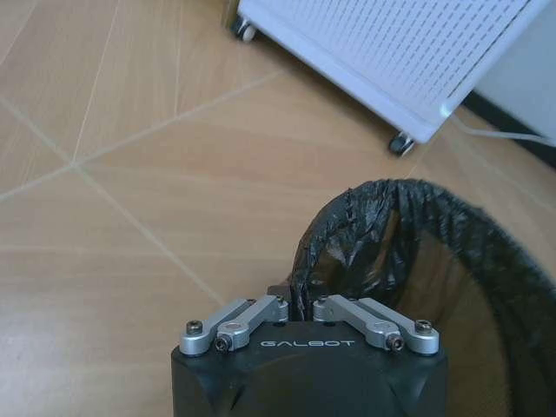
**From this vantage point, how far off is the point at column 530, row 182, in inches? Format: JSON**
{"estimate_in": 37.6}

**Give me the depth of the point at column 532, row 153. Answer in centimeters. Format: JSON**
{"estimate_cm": 105.8}

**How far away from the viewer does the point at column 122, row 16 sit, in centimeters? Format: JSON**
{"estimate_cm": 77.5}

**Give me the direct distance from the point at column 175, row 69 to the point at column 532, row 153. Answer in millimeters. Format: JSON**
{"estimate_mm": 1069}

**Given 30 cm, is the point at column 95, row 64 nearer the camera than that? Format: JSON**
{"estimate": false}

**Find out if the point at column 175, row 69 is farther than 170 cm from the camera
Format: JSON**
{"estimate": false}

